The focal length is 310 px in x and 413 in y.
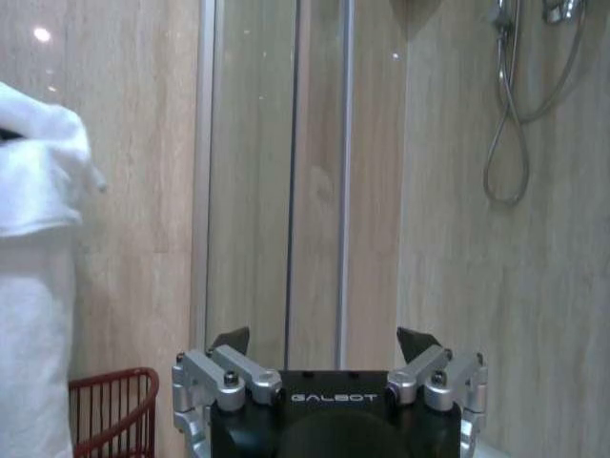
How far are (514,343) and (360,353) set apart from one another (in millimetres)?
507

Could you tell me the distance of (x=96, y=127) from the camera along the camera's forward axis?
2.184 feet

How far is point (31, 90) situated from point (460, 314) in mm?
1263

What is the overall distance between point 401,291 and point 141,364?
0.957 meters

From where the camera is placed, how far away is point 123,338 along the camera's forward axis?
2.321 feet

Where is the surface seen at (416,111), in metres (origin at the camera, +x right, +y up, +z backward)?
(0.446, 0.369, -1.263)

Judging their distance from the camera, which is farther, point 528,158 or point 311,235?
point 528,158

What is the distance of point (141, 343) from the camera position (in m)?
0.730

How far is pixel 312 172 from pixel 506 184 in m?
0.826

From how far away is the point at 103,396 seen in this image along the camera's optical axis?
68.0cm

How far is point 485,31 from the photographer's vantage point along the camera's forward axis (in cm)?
106.8

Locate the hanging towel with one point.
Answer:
[38,286]

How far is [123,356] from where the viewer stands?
2.324 ft

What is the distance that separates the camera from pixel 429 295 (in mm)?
1186

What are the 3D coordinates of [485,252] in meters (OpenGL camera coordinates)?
(0.604, -0.053, -1.040)

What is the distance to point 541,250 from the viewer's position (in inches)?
36.28

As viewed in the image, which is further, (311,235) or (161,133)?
(161,133)

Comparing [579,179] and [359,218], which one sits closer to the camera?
[579,179]
